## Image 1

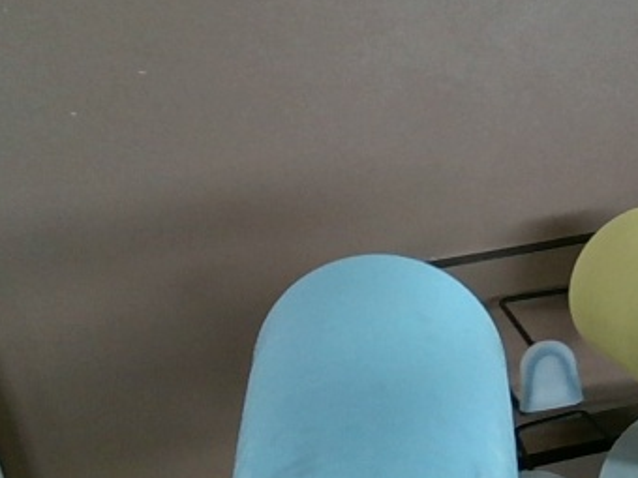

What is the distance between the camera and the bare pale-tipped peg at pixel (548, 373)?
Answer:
240 millimeters or so.
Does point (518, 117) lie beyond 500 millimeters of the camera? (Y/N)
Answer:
N
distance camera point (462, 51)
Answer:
Roughly 372 millimeters from the viewpoint.
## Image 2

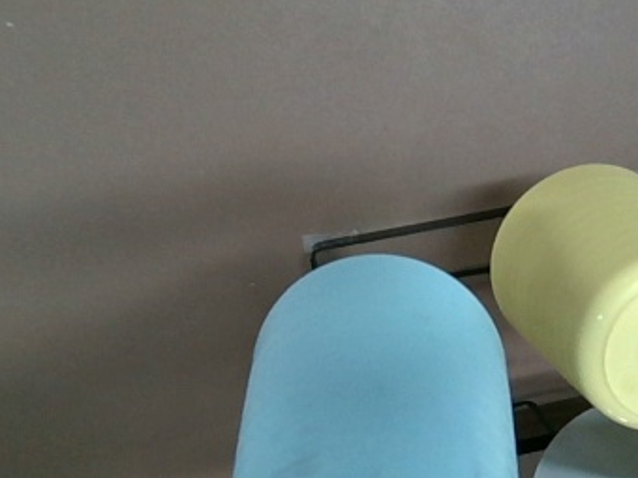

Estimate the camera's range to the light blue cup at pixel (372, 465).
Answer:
Roughly 126 millimeters from the viewpoint.
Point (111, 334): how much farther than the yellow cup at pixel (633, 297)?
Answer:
The gap is 182 millimeters.
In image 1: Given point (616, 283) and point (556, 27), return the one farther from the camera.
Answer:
The farther one is point (556, 27).
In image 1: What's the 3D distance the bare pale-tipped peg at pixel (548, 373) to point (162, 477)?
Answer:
roughly 260 millimeters
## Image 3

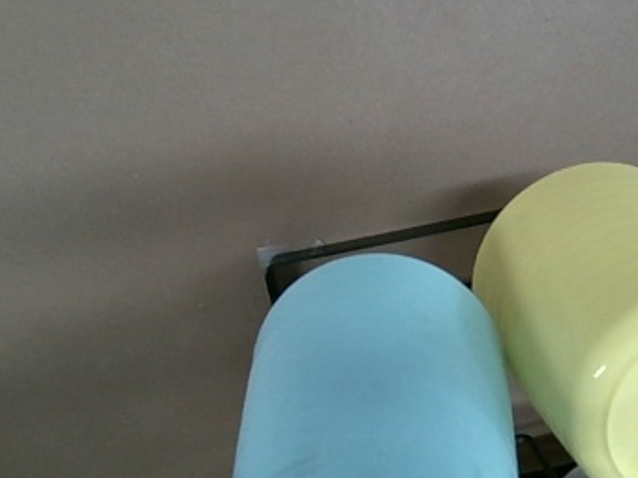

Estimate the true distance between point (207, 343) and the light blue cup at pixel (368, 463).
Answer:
That's roughly 199 millimeters.
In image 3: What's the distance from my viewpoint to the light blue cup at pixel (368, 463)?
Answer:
It's 128 millimeters away.
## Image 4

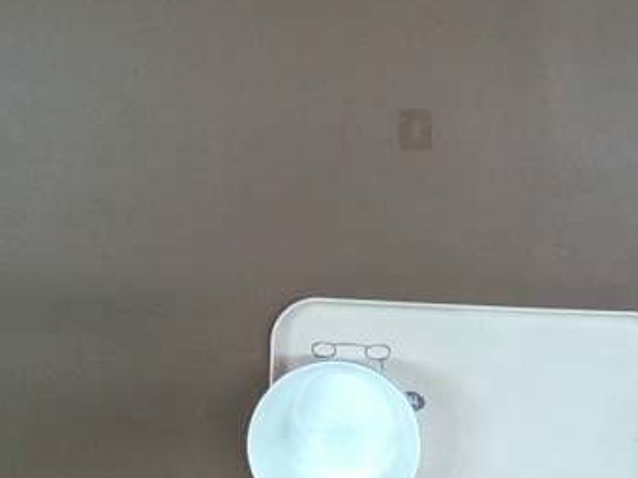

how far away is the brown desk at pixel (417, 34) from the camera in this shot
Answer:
Approximately 539 millimeters.
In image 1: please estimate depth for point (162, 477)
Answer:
Somewhere near 420 millimeters.
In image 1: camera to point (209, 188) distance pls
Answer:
Approximately 388 millimeters.
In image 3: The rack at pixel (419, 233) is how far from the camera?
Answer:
It's roughly 301 millimeters from the lens.
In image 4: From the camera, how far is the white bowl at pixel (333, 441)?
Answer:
About 541 millimeters.
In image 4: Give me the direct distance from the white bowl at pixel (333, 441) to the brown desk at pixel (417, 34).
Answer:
Around 309 millimeters, point to point.
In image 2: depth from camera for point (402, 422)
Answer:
Roughly 136 millimeters.
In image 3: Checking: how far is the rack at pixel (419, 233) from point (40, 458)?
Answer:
It comes to 194 millimeters.
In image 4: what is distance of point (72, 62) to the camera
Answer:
567 millimeters or so.
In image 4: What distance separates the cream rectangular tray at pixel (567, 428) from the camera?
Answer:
Its depth is about 536 millimeters.
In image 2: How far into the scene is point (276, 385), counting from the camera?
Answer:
About 158 millimeters from the camera.
